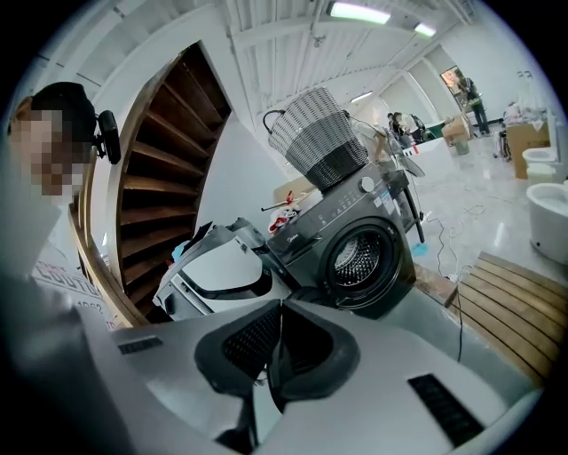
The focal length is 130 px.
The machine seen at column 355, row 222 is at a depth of 51 centimeters.
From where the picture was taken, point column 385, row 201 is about 50 centimeters away.
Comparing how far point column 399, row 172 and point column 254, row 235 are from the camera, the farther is point column 254, row 235.
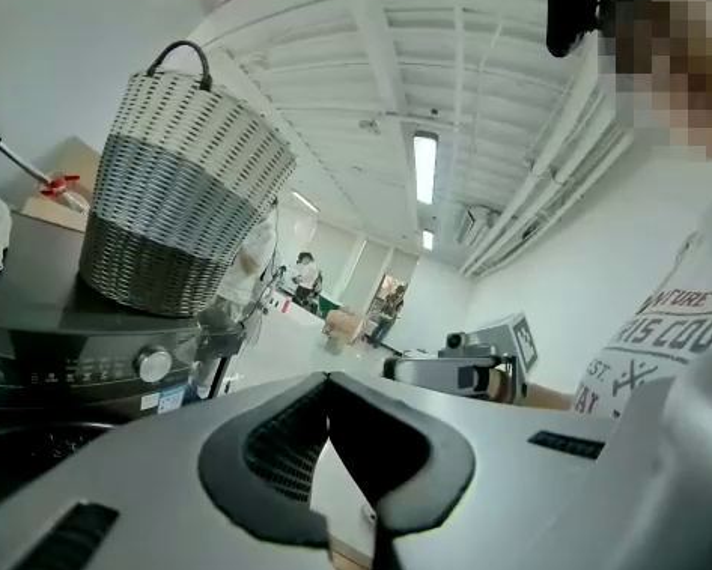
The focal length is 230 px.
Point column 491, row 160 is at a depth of 181 centimeters.
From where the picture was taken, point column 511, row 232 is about 234 centimeters away.
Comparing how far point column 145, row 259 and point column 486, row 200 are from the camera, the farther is point column 486, row 200.
